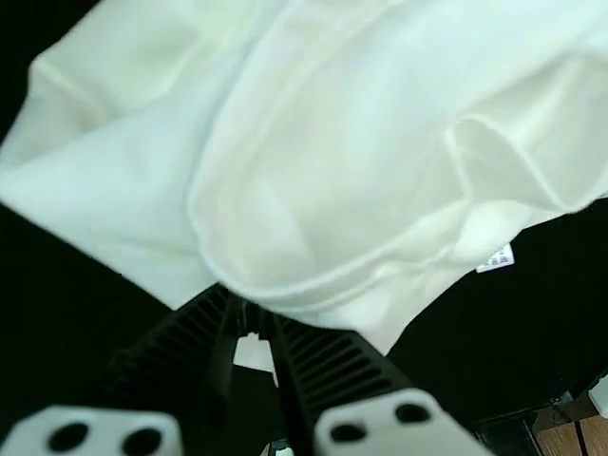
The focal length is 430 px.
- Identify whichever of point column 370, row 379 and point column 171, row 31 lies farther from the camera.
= point column 171, row 31
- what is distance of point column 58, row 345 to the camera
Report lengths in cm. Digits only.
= 20.3
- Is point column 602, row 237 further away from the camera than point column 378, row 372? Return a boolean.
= True
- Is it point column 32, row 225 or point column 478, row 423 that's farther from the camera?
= point column 478, row 423
